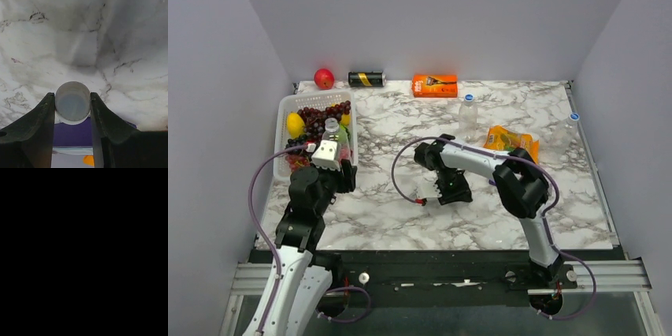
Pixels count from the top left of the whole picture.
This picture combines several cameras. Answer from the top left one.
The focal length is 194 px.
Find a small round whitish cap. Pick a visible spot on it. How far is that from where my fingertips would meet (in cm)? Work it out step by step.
Where the fingertips would meet: pixel (73, 95), depth ~ 14.9 cm
Small round whitish cap: pixel (72, 102), depth ~ 14.4 cm
Forward = object depth - fingertip depth = 14.4 - 14.9 = -0.5 cm
Right of the fingertips ~ 0.0 cm
Down from the fingertips ~ 0.5 cm
Total distance = sqrt(forward**2 + right**2 + down**2) = sqrt((-0.5)**2 + 0.0**2 + 0.5**2) = 0.7 cm
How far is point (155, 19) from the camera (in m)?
0.10
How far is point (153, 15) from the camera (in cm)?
10.0
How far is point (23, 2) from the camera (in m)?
0.11
